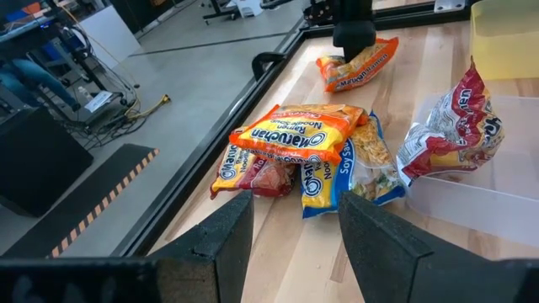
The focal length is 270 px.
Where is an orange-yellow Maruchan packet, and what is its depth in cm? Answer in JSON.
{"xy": [298, 135], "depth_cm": 31.2}
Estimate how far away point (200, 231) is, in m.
0.070
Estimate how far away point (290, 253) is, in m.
0.291
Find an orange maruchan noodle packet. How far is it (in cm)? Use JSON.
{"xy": [347, 76], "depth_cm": 44.4}
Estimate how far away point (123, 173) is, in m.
2.082
